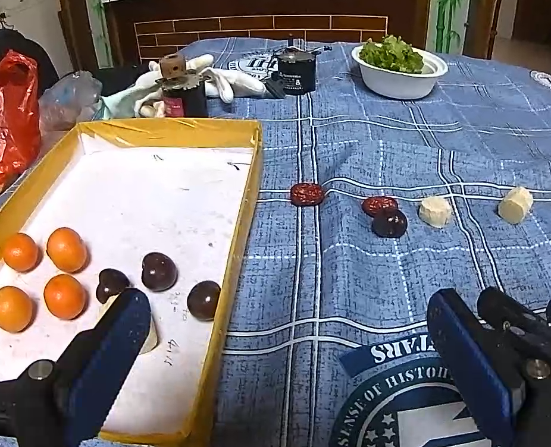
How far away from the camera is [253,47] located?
2.263 ft

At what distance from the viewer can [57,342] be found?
0.747 ft

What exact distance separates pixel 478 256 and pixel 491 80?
46.4 centimetres

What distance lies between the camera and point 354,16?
3.598 feet

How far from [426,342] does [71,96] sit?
1.163 meters

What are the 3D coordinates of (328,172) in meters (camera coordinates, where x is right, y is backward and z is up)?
(0.053, -0.357, 0.051)

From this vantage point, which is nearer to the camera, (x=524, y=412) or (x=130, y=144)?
(x=524, y=412)

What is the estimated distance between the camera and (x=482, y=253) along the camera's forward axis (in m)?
0.277

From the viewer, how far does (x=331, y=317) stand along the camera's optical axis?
0.750 ft

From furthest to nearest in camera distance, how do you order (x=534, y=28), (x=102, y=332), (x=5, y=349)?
(x=534, y=28) > (x=5, y=349) > (x=102, y=332)

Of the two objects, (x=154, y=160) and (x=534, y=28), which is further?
(x=534, y=28)

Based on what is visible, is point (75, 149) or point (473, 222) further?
point (75, 149)

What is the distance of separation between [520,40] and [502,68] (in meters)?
4.580

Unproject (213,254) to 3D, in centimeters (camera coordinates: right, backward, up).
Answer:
(-5.0, -29.3, -2.6)

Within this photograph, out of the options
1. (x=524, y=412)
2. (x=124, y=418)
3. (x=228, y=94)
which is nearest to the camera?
(x=524, y=412)

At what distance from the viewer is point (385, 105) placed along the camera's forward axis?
18.94 inches

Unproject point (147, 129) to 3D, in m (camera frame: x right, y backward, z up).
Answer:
(-0.148, -0.392, 0.106)

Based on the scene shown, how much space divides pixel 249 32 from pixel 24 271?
1.170m

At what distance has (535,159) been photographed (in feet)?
1.228

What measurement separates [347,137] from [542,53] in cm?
475.5

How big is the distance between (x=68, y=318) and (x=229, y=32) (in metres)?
1.217

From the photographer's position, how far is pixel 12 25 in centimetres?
114.8

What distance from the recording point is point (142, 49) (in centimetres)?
131.0
